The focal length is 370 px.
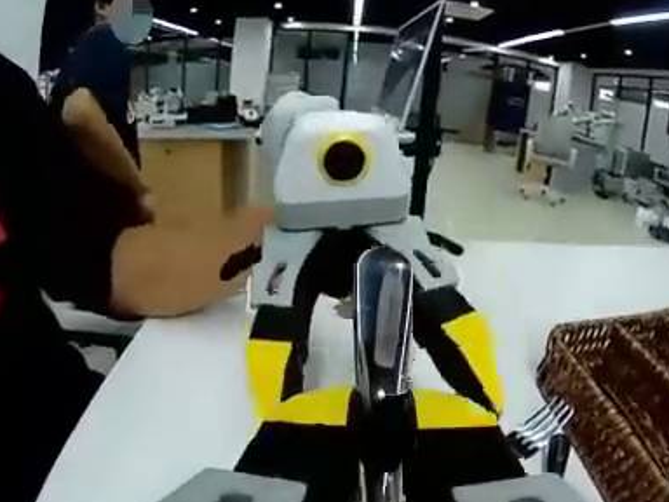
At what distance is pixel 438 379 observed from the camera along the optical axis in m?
0.29

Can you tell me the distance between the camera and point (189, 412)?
0.806 ft

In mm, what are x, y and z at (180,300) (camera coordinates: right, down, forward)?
(-155, 51, 347)

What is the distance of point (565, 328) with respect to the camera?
264 mm

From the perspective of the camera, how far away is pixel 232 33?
478.5 cm

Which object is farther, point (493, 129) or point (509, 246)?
point (493, 129)

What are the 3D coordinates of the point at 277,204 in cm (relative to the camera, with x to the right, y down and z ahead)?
(-3.2, -2.6, 20.5)

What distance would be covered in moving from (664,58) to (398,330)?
243.60 inches

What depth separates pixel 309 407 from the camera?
98mm

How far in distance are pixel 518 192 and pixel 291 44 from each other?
3793 mm

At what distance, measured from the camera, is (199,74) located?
16.434 feet

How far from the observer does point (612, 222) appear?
10.282ft

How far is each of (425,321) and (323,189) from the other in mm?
88

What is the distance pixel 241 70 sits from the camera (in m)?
5.03

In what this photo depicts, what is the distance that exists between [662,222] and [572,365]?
4411 mm

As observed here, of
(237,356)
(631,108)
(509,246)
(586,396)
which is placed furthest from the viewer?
(631,108)

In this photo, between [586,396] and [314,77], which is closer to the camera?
[586,396]
